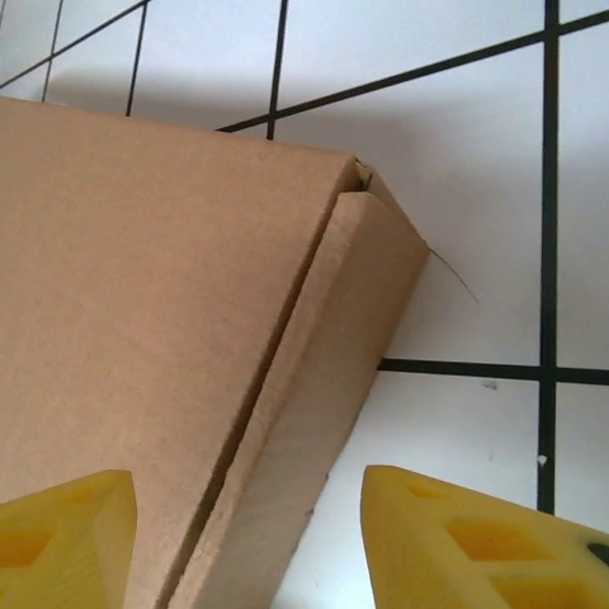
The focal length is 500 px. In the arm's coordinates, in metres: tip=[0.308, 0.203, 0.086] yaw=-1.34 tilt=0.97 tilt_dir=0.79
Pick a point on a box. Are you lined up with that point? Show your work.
Box: at (165, 303)
Going straight down, the gripper lands at: (402, 483)
Offset right in the image ≈ -0.045 m
Offset up in the image ≈ 0.053 m
Image right, in the arm's axes = (cos(yaw), sin(yaw)) = (cos(-1.34), sin(-1.34)) = (0.229, -0.973)
Image up, in the arm's axes = (-sin(yaw), cos(yaw)) = (0.973, 0.229)
Move = offset right × image right + offset up × image up = -0.045 × (0.229, -0.973) + 0.053 × (0.973, 0.229) = (0.041, 0.056) m
Goal = tip + move = (0.308, 0.203) + (0.041, 0.056) = (0.349, 0.259) m
Distance to move = √(0.041² + 0.056²) = 0.069 m
Lined up (within 0.02 m)? 0.069 ≥ 0.02, so no
